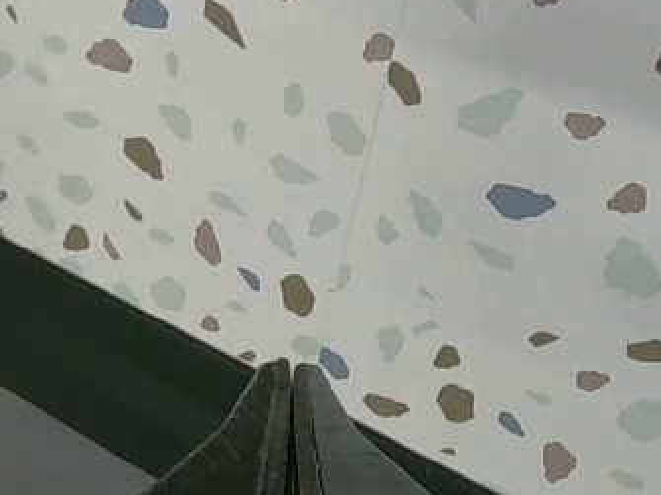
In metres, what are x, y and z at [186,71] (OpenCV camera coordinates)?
(-0.048, -0.058, 0.261)

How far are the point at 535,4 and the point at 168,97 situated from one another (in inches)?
5.08

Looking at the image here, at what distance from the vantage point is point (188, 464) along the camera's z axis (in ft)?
0.302

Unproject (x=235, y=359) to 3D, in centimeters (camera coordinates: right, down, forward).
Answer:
(-4.1, 4.8, 32.8)

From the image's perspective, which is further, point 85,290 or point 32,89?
point 85,290

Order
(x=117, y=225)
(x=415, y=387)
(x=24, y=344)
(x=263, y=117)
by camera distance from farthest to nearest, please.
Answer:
(x=24, y=344) → (x=117, y=225) → (x=415, y=387) → (x=263, y=117)

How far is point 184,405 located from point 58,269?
86 millimetres

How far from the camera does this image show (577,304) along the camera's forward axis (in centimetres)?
23.8

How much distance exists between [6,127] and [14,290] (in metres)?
0.094

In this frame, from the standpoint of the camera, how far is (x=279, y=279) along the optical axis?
0.291 metres

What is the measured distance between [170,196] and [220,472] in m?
0.216

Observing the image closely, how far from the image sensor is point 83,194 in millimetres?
318

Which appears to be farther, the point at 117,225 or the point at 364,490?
the point at 117,225

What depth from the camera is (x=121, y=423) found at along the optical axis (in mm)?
389

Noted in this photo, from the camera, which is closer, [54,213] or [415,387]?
[415,387]

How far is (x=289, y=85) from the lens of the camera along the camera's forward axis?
24.5 centimetres

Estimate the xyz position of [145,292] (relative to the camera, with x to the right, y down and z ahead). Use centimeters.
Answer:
(-8.1, 2.0, 33.4)

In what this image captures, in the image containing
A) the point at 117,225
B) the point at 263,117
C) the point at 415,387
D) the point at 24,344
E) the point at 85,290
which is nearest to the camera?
the point at 263,117

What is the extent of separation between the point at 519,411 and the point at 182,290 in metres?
0.142

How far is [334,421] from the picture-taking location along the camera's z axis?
0.109m

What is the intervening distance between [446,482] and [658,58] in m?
0.183

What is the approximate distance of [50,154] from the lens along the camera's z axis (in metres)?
0.314

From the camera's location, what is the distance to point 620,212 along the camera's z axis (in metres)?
0.217
